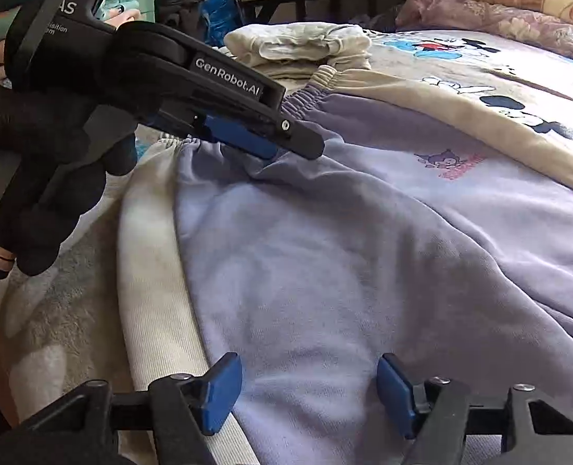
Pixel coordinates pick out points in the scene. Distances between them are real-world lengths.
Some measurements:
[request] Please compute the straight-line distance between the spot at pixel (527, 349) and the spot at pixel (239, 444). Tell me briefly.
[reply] 124 millimeters or so.
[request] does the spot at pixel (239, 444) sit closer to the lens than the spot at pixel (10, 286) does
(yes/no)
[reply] Yes.
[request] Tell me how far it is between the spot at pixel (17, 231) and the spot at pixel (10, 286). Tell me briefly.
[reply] About 101 millimeters.
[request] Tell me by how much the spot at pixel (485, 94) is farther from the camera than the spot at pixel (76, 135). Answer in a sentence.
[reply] It's 321 millimeters farther away.
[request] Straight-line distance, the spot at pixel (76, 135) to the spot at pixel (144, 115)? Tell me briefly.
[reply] ~40 millimeters
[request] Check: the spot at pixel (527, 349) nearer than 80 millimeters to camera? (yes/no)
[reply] No.
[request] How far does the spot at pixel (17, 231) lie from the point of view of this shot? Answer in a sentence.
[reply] The depth is 153 millimeters.
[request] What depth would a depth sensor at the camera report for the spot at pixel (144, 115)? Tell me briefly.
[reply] 184 millimeters.
